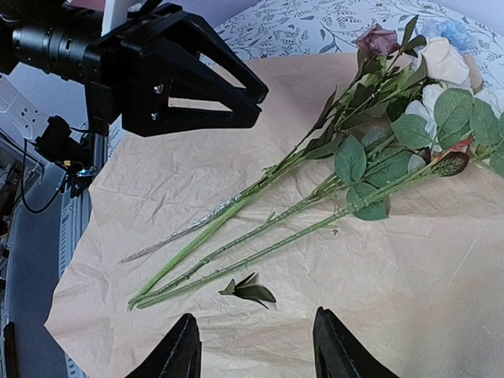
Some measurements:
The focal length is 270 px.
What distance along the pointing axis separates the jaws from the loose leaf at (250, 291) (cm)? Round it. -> 11 cm
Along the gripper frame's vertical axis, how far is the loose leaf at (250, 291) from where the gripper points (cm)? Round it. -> down by 10 cm
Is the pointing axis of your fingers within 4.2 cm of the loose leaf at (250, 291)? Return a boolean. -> false
